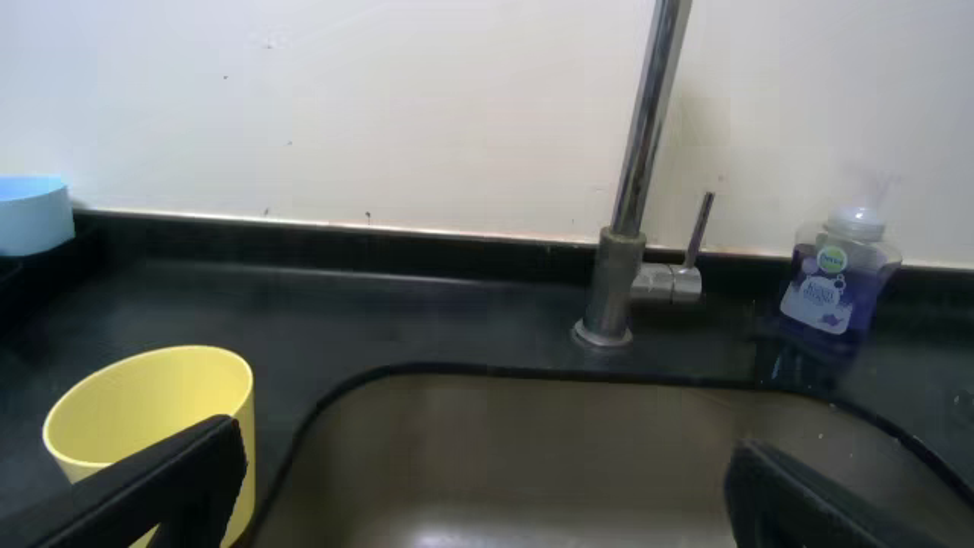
Input: If a printer prints this photo starting from its top edge, which of the yellow cup or the faucet gets printed first?
Output: The faucet.
Input: Tap the faucet on its side nearest the yellow cup. Does it scoot left or right as the camera sees it?
Output: Right.
Input: If this photo were flipped vertically, top to bottom, would the soap bottle near (843, 259) be on the right or left side of the yellow cup?
Output: Right.
Input: To move the faucet onto the spot of the soap bottle near (843, 259) by the shortest path, which way does it go in the image, left or right?
Output: Right.
Input: Would the yellow cup lead if the soap bottle near (843, 259) and the yellow cup got reeled in toward the camera together?
Output: Yes.
